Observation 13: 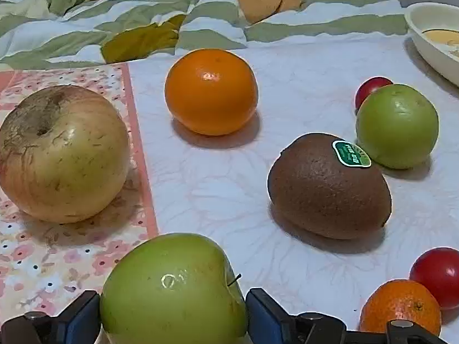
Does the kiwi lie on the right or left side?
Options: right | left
right

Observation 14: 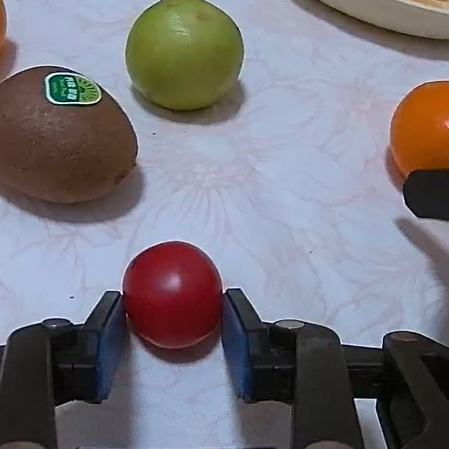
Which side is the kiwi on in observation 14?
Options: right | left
left

